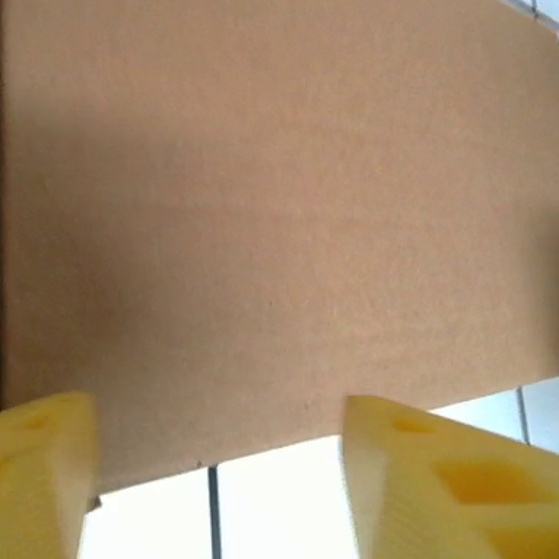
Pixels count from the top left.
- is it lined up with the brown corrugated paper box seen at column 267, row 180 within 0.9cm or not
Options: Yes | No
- No
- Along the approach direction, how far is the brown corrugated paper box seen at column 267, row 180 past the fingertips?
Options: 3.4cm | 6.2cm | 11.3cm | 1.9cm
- 6.2cm
